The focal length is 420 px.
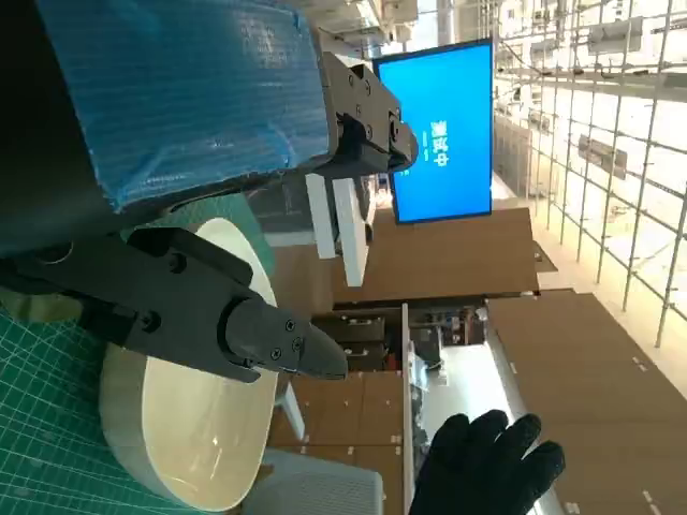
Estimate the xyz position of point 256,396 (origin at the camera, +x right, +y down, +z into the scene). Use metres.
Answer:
(-0.094, 0.149, 0.458)

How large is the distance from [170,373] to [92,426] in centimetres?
9.1

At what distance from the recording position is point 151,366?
0.339 metres

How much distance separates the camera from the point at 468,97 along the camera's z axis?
51.17 inches

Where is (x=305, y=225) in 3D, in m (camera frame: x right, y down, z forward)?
(-0.148, -0.139, 1.712)

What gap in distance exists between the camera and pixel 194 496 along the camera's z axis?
0.337 m

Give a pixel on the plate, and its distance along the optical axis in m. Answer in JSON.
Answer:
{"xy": [205, 429], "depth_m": 0.410}

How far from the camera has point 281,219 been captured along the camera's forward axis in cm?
173.2

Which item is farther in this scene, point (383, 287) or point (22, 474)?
point (383, 287)

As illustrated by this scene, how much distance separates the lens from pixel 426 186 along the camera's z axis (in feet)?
4.640

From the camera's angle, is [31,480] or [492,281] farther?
[492,281]

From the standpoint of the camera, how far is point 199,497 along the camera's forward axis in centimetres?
33.9

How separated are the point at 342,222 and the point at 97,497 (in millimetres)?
1181

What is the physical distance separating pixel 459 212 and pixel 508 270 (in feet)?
6.851

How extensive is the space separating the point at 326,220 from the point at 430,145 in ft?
1.373

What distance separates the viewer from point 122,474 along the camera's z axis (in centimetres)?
30.0

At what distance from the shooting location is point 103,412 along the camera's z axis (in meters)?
0.274

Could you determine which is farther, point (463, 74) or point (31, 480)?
point (463, 74)
